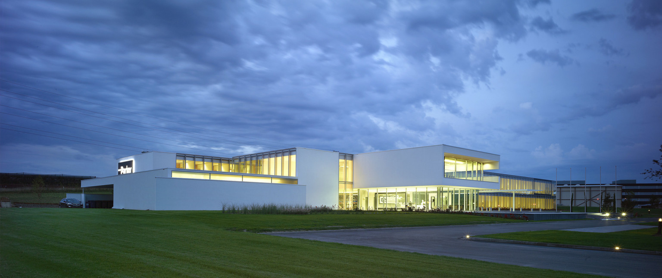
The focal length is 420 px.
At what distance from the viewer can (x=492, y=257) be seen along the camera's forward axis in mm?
12211

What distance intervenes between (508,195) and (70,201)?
6218 centimetres

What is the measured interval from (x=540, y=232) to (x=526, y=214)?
1010 inches

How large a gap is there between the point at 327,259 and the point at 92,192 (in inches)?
2723

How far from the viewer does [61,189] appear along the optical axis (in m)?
69.6

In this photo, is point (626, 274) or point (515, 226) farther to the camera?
point (515, 226)

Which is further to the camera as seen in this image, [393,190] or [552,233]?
[393,190]

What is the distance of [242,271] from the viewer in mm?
8070

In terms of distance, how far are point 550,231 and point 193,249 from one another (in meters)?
19.3

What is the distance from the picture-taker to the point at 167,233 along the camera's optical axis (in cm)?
1490

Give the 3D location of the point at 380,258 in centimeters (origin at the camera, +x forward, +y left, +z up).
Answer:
(1066, -124, -301)

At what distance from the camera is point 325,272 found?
8328 millimetres

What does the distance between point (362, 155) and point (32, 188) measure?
5093cm

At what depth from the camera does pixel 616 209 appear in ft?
247

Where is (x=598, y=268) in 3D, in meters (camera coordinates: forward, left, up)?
(10.76, -6.80, -3.30)

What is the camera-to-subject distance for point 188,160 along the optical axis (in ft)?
197

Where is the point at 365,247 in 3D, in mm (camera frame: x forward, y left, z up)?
(13352, -1080, -3424)

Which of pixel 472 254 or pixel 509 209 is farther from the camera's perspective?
pixel 509 209

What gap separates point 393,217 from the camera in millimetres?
34156

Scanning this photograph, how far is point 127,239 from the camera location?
12461 millimetres

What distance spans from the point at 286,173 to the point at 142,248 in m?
41.3

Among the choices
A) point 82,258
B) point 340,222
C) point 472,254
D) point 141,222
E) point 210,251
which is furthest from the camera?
point 340,222

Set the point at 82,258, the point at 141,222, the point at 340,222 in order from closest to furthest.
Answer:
1. the point at 82,258
2. the point at 141,222
3. the point at 340,222
